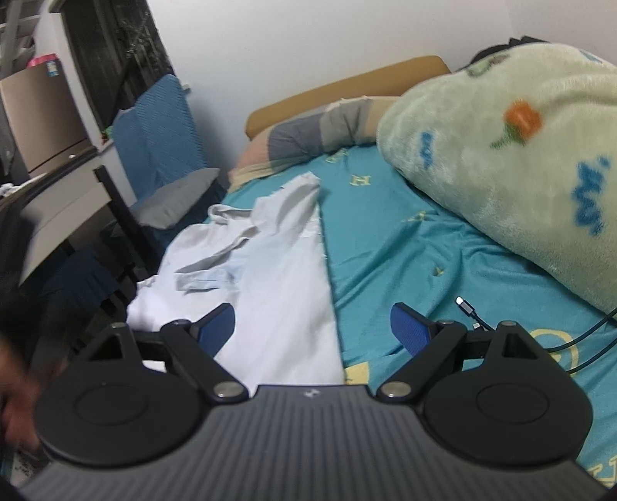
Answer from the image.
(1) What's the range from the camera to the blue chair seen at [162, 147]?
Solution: 114.5 centimeters.
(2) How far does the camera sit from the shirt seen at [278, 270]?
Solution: 35.9 centimeters.
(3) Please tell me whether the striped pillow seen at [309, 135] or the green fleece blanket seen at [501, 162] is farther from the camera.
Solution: The striped pillow.
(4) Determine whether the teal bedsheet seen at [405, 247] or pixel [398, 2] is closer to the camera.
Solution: The teal bedsheet seen at [405, 247].
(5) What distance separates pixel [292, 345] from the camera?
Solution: 26.3 centimeters.
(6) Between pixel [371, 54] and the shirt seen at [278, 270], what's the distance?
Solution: 91.8 centimeters.
